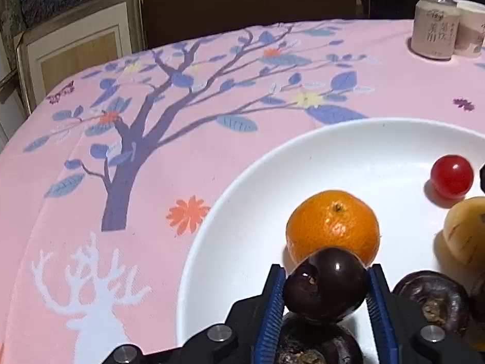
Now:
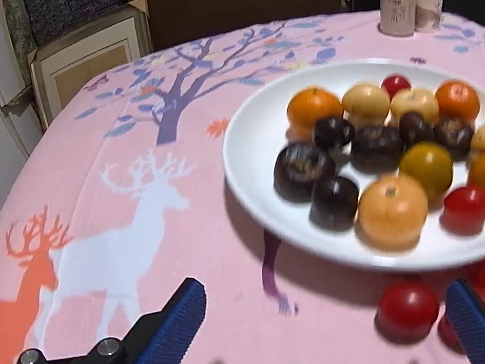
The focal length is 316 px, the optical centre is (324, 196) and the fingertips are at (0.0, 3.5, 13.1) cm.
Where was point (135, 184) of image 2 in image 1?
[72, 301]
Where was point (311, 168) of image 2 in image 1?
out of view
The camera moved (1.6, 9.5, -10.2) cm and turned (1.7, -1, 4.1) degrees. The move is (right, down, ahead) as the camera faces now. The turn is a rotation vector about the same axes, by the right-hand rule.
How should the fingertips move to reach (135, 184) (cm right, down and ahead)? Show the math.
Match in image 1: (72, 301)
Lens distortion: too large to triangulate
Depth by eye ≈ 25.1 cm
Right of the camera ≈ -17.3 cm
Down from the camera ≈ -1.1 cm
Offset = (right, down, depth) - fingertips = (-17.3, -1.1, 25.1) - (0.0, 3.5, 13.1) = (-17.3, -4.6, 12.0) cm
Between the fingers? no
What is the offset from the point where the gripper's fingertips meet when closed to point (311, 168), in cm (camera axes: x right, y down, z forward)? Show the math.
Match in image 1: out of view, so can't triangulate
Depth by eye ≈ 21.4 cm
Right of the camera = (x - centre x) · depth / focal length = (311 - 324) · 21.4 / 316 = -0.9 cm
Down from the camera = (y - centre y) · depth / focal length = (168 - 196) · 21.4 / 316 = -1.9 cm
Offset = (right, down, depth) - fingertips = (-0.9, -1.9, 21.4) - (0.0, 3.5, 13.1) = (-0.9, -5.4, 8.3) cm
Between the fingers? no
